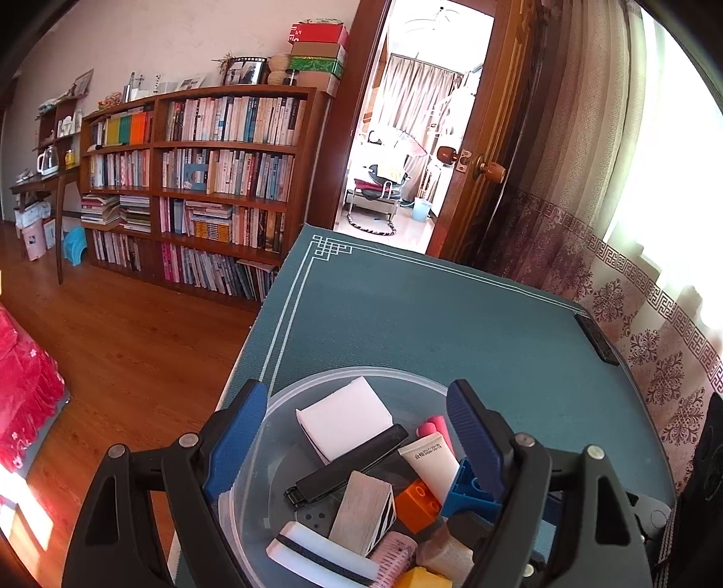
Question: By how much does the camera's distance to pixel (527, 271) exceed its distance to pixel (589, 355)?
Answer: The gap is 33.2cm.

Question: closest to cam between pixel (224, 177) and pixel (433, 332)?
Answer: The nearer one is pixel (433, 332).

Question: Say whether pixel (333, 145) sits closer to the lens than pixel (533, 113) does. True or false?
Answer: False

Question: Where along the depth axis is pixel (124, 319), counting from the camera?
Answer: Somewhere near 107.5cm.

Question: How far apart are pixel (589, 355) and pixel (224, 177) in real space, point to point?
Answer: Roughly 141.8cm.

